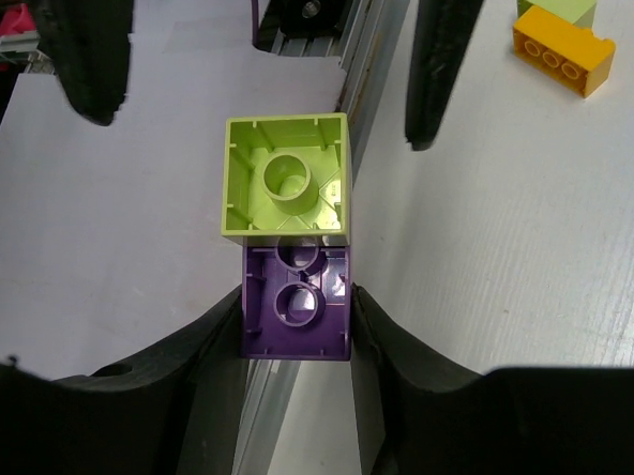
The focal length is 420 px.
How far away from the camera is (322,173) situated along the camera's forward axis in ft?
0.39

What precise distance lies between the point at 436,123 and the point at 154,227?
0.41 meters

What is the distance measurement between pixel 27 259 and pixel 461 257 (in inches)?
21.28

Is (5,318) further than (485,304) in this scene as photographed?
Yes

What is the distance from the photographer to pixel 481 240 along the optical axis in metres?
0.29

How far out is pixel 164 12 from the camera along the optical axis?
550mm

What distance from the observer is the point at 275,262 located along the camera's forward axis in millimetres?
128

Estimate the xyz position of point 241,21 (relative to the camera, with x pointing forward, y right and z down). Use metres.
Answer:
(0.471, -0.084, -0.240)

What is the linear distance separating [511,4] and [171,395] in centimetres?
37.7

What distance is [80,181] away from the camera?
53.4cm

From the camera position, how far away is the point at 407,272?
12.13 inches

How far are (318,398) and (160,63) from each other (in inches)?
17.41

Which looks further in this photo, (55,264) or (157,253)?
(55,264)

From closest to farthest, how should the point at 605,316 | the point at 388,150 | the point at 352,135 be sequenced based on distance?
the point at 605,316, the point at 388,150, the point at 352,135

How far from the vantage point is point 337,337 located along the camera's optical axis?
12.0cm

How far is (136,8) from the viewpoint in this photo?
1.929 feet

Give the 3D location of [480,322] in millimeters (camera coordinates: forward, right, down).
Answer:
(275, 108, 57)

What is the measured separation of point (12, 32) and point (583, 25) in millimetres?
816

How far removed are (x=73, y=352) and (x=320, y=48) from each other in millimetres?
412

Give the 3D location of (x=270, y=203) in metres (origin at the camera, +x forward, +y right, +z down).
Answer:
(0.119, -0.013, -0.009)

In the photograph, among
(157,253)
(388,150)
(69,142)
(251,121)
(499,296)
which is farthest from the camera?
(69,142)

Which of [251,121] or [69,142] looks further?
[69,142]

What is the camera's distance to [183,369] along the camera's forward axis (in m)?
0.08
